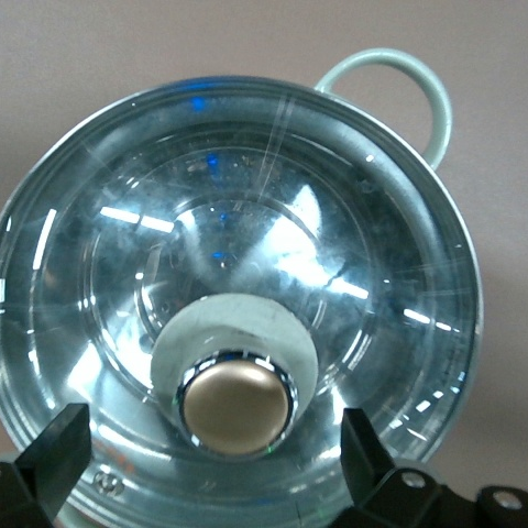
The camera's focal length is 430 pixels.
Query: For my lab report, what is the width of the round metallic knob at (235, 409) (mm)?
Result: 37 millimetres, roughly.
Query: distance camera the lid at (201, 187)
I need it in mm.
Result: The lid at (201, 187) sits about 248 millimetres away.
